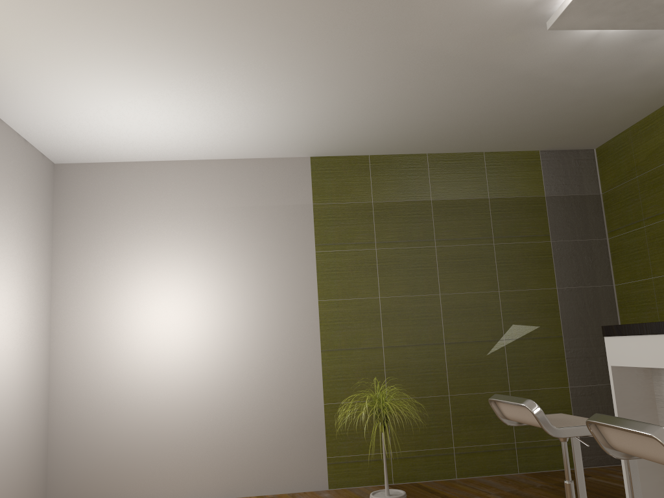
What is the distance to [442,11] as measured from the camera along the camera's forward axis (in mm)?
2923

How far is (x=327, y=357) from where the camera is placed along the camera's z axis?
4721mm

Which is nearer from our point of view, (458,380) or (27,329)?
(27,329)

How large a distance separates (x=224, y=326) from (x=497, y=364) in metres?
2.30

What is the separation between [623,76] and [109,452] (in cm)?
459

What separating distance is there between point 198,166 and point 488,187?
8.35 feet

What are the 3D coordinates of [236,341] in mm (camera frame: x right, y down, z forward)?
(-779, 752, 4681)

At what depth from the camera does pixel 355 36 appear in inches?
122

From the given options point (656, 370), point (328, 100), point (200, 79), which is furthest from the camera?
point (328, 100)

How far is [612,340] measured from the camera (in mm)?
2797

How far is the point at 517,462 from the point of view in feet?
15.5

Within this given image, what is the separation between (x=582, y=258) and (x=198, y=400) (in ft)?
11.5

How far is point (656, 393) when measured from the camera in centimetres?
280

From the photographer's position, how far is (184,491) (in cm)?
445

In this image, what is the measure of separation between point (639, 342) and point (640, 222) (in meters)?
2.44

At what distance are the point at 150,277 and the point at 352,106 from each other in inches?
84.8

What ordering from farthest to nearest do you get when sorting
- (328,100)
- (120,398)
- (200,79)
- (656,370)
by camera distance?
(120,398) → (328,100) → (200,79) → (656,370)

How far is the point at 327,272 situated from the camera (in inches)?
191

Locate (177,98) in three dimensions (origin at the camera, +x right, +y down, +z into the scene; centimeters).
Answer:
(-100, -97, 373)

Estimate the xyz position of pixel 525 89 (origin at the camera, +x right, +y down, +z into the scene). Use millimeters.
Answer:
(1315, -1082, 3907)

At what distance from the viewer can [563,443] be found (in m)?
2.47

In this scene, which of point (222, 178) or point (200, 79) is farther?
point (222, 178)

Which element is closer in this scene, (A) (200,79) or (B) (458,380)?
(A) (200,79)
